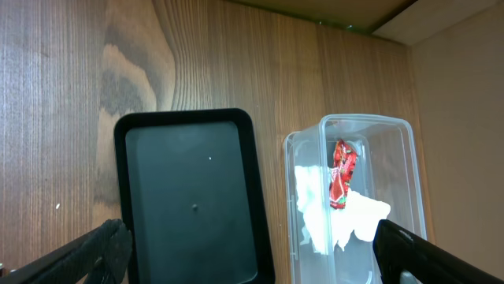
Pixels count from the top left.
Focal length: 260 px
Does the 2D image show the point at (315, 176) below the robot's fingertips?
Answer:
no
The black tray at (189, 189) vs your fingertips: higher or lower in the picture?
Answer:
higher
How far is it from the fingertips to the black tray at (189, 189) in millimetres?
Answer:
approximately 294 millimetres
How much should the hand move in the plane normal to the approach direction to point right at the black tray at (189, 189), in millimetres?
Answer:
left: 92 millimetres, down: 154 millimetres
